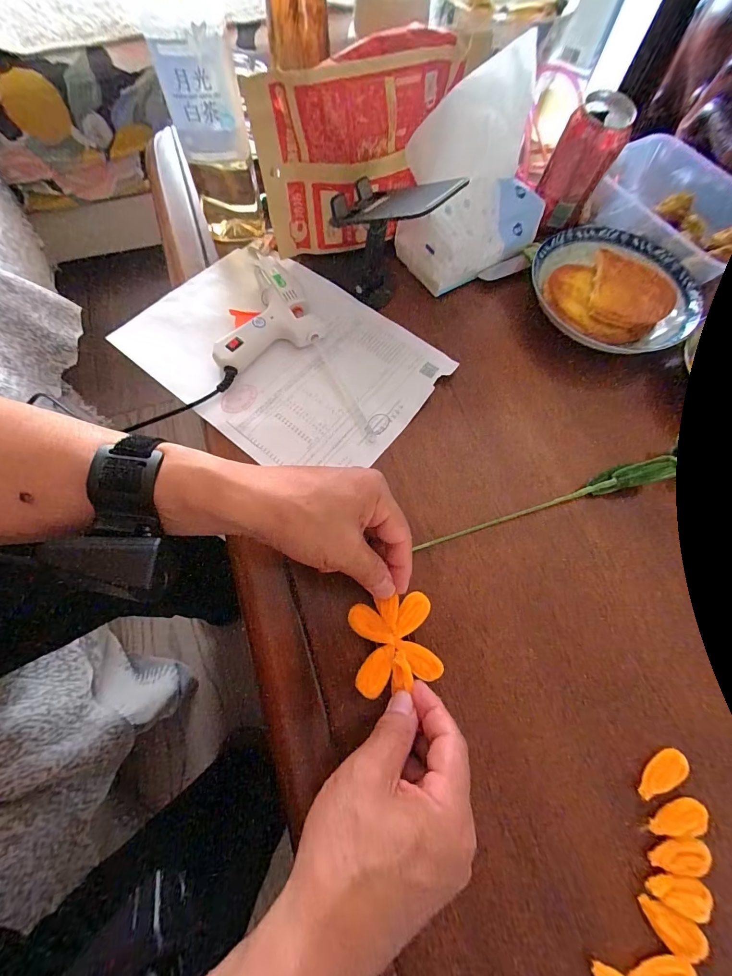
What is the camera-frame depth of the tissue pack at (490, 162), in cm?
38.4
